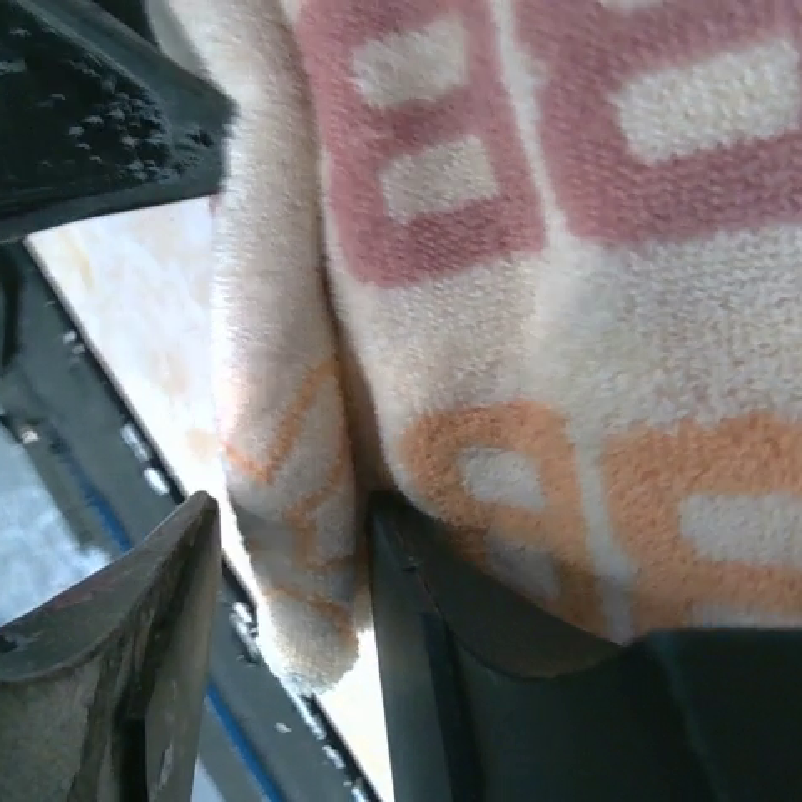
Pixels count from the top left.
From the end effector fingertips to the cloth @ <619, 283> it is 0.08 metres.
